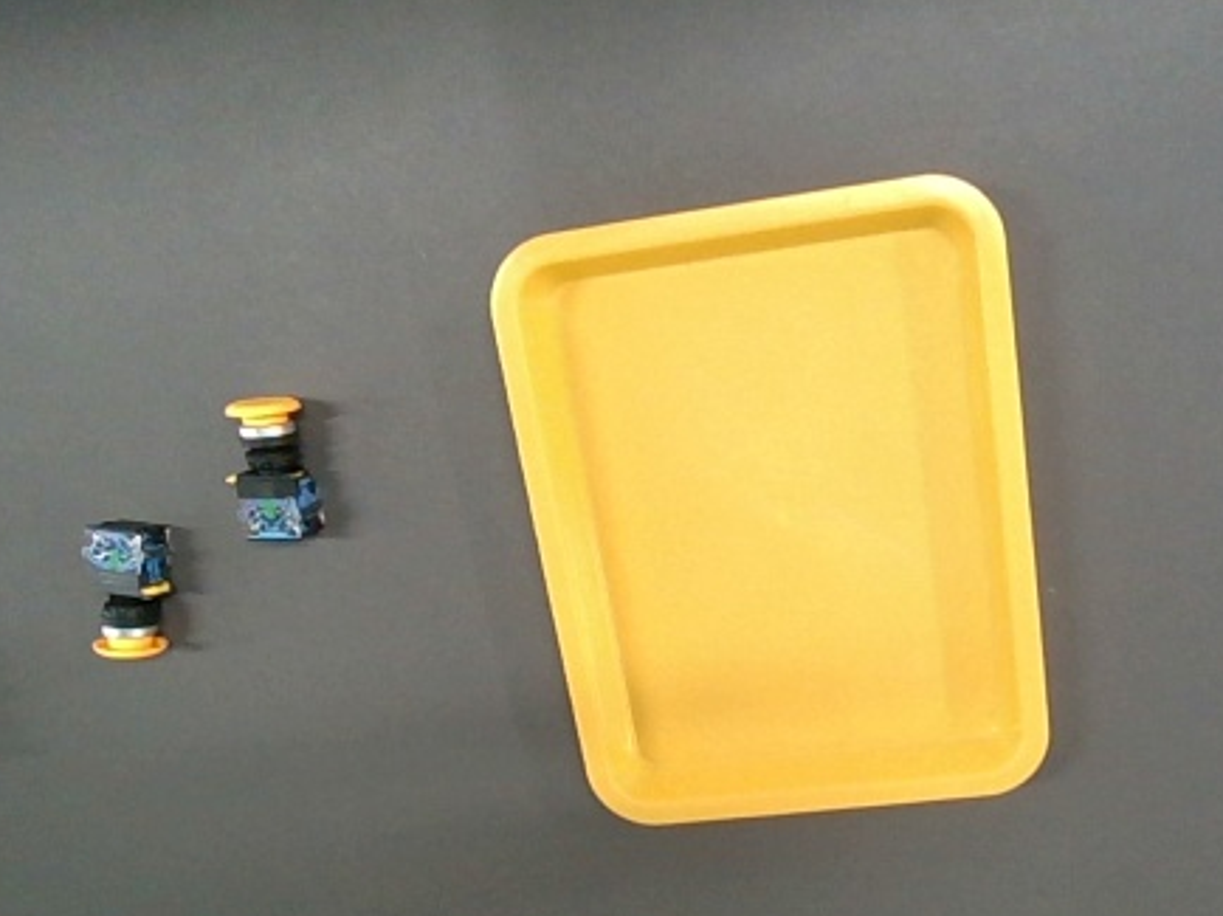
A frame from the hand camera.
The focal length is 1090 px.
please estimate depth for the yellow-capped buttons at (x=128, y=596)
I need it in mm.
647mm
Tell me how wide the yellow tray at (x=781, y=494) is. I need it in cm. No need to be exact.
27cm
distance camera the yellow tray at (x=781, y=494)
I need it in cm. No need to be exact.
61cm
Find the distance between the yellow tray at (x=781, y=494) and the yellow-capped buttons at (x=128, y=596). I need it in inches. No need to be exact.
16in
